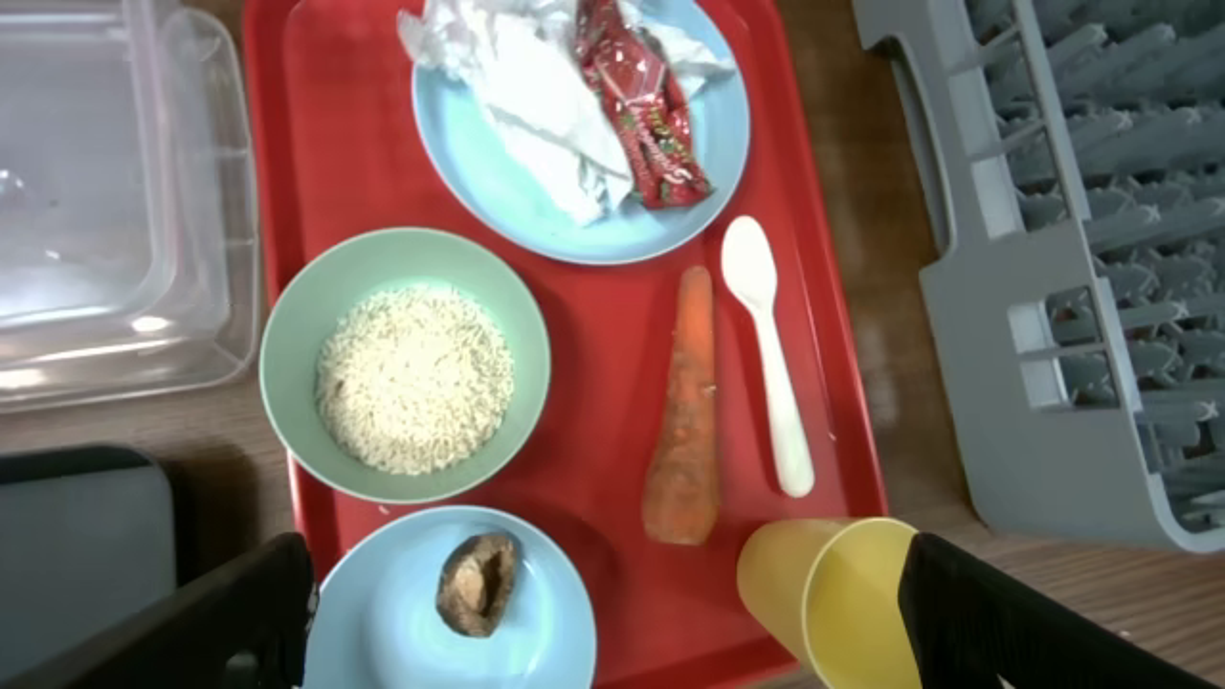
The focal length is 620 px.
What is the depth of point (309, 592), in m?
0.093
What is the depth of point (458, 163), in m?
0.319
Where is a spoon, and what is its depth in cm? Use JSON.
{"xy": [751, 276], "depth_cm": 35.3}
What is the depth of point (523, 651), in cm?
29.8
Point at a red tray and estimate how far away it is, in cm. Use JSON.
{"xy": [351, 182], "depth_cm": 31.8}
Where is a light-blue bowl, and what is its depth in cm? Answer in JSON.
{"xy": [640, 232], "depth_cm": 34.5}
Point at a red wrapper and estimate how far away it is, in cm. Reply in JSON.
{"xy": [623, 64], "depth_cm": 33.5}
